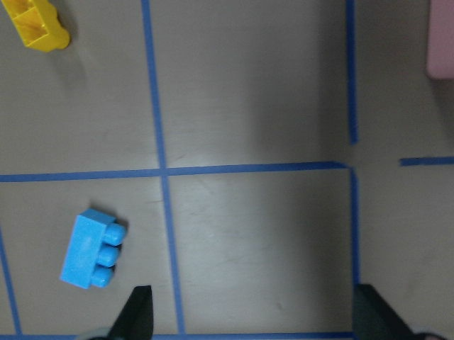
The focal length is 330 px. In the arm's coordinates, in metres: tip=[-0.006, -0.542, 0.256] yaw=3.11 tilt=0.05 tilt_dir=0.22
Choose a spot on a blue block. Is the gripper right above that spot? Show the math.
Blue block: pixel (92, 253)
Where the gripper would land: (251, 190)
Offset right in the picture ≈ -0.203 m
Offset up in the picture ≈ -0.075 m
Picture right, in the arm's axes = (cos(yaw), sin(yaw)) = (cos(3.11), sin(3.11)) = (-1.000, 0.032)
Picture up, in the arm's axes = (-sin(yaw), cos(yaw)) = (-0.032, -1.000)
Move = offset right × picture right + offset up × picture up = -0.203 × (-1.000, 0.032) + (-0.075) × (-0.032, -1.000) = (0.205, 0.069) m
Goal = tip + move = (-0.006, -0.542) + (0.205, 0.069) = (0.199, -0.473) m
Length of the move = √(0.205² + 0.069²) = 0.216 m
Lined up (within 0.02 m)? 0.216 ≥ 0.02, so no
